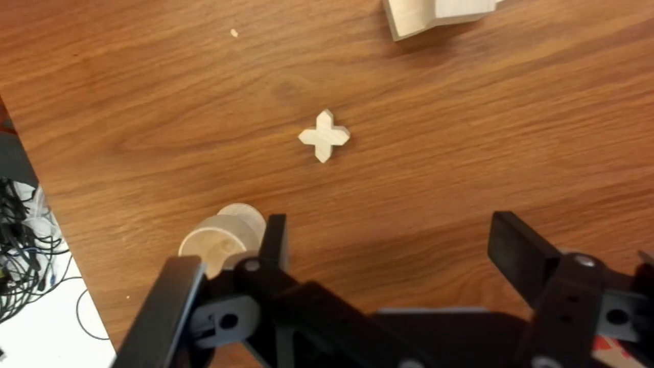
- point (503, 339) depth from viewpoint: 88 mm
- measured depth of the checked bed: checked bed not found
- point (479, 41) distance from viewpoint: 241 mm
- star position in the image: (323, 136)
